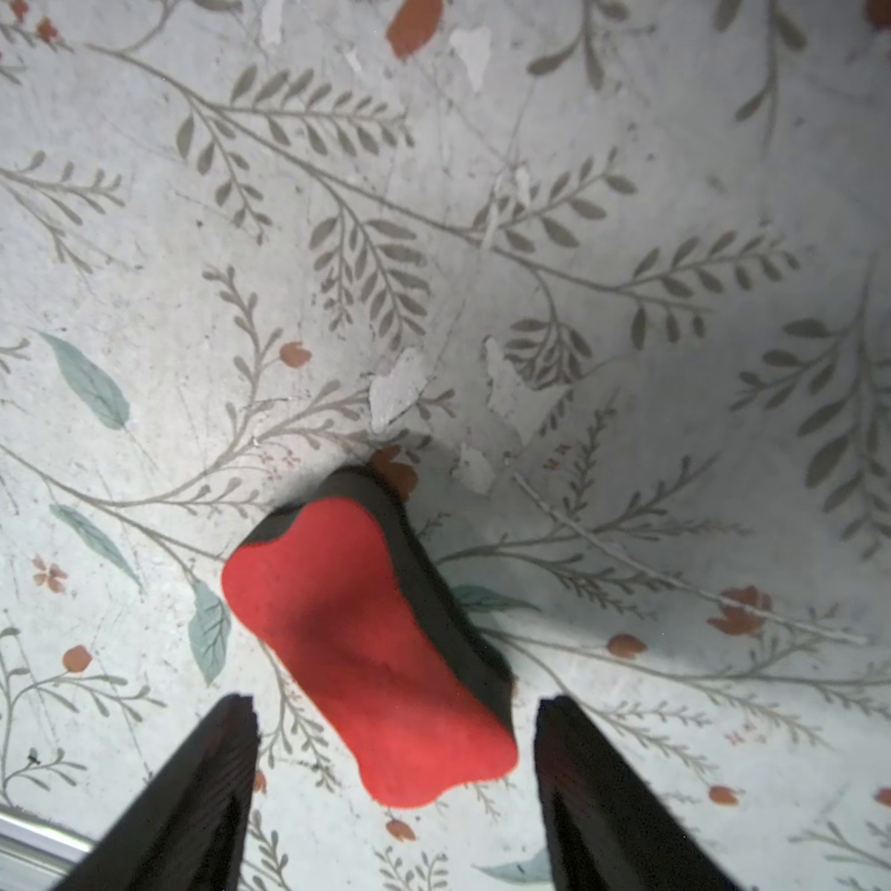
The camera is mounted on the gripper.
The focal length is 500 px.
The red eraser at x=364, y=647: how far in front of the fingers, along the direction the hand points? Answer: Something like 11 mm.
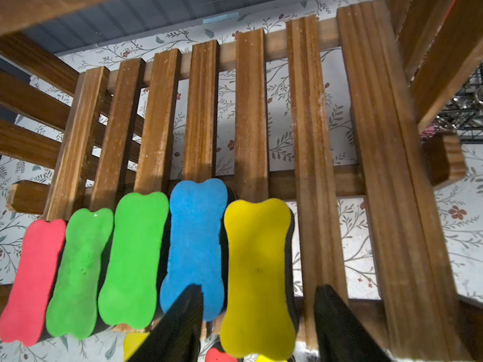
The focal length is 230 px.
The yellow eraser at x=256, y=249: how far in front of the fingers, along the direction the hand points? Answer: Something like 26 mm.
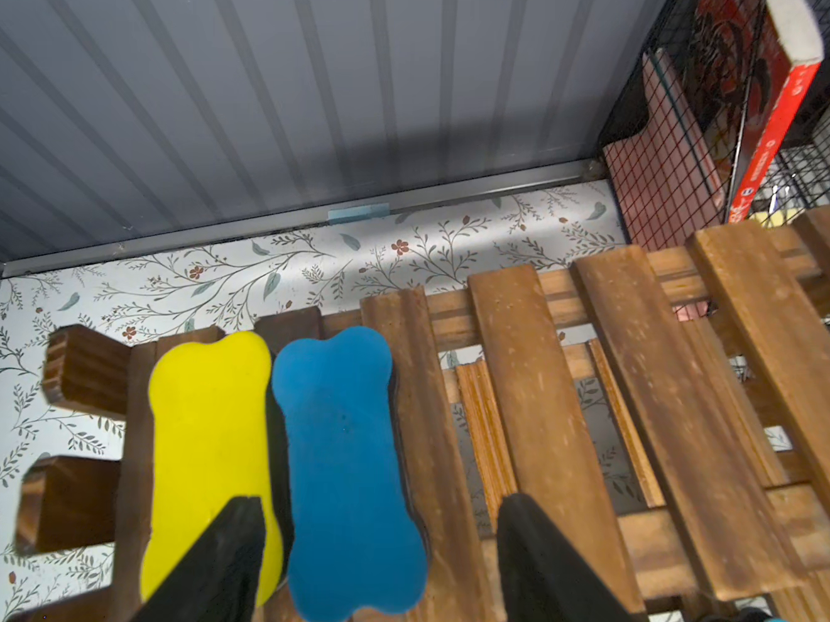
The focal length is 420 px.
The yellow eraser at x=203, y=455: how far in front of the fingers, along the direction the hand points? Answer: Something like 26 mm.
